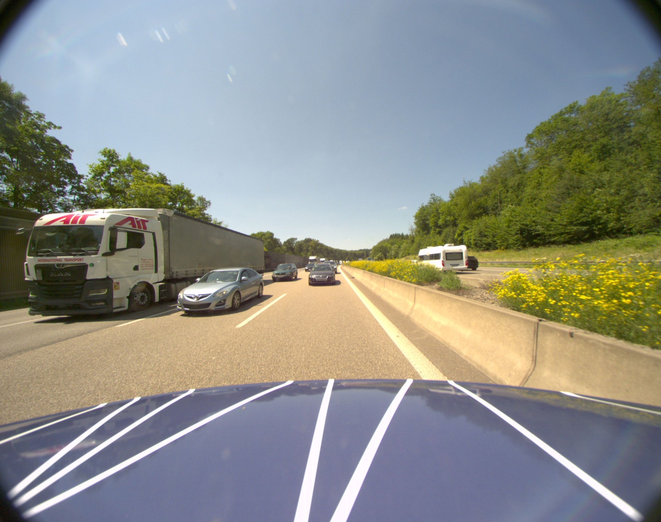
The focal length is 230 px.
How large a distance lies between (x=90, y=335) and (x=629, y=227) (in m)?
37.9

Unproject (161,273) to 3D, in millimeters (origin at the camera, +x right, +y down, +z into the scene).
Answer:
(-6926, 403, 9419)

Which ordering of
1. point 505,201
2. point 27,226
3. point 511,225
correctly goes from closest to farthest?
point 27,226 → point 511,225 → point 505,201

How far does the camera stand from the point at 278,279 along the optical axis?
19.9 metres

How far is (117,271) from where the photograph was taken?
7.56m

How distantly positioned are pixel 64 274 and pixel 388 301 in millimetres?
10217

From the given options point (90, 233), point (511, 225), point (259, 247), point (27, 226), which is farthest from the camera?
point (511, 225)

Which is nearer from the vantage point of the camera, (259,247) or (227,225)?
(259,247)

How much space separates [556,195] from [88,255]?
44.1 metres

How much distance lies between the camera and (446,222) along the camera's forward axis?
63165 mm

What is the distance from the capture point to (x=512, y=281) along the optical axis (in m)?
3.91

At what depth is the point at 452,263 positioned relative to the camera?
1830 centimetres

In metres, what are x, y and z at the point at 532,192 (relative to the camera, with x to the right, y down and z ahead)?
(33.51, -11.91, 38.80)

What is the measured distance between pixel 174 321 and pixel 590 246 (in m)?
37.0

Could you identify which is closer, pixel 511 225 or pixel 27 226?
pixel 27 226

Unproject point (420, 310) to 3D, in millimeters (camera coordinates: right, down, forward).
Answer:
(2090, 1094, 5486)

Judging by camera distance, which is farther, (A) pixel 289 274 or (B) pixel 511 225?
(B) pixel 511 225

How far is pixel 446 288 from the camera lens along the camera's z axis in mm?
6195

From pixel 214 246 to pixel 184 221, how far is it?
9.76 ft

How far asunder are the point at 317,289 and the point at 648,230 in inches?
1288

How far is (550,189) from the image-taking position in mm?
33573

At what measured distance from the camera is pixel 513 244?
36.8 m

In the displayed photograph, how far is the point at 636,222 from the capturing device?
74.4 ft
